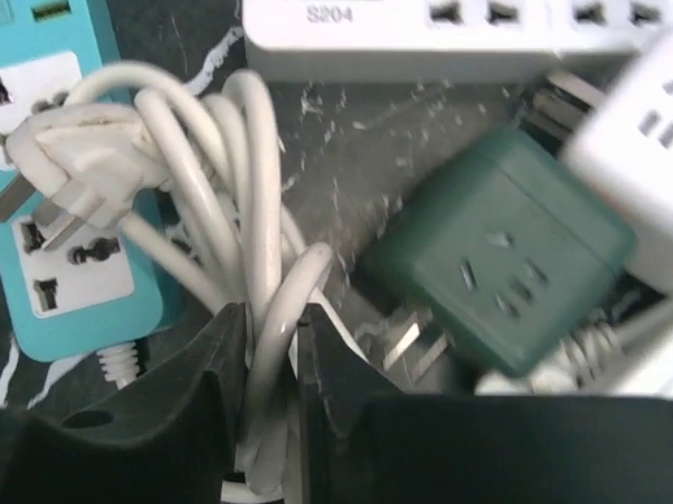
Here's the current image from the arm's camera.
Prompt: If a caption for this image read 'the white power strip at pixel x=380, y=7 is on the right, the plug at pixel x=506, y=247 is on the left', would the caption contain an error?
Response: yes

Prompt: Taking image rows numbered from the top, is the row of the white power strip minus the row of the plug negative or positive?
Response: negative

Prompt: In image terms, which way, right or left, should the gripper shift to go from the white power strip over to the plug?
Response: right

